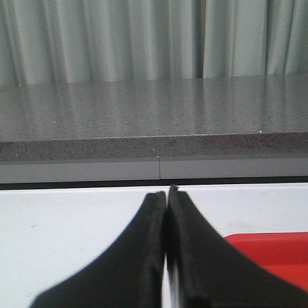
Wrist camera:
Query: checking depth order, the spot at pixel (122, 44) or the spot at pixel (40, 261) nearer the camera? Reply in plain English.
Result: The spot at pixel (40, 261), I think.
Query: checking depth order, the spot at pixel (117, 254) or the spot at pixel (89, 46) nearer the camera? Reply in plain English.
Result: The spot at pixel (117, 254), I think.
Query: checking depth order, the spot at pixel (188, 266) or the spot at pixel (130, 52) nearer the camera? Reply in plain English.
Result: The spot at pixel (188, 266), I think.
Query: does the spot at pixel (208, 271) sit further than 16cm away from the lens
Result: Nope.
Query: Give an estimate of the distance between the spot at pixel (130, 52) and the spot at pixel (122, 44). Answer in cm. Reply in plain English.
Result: Close to 4.0cm.
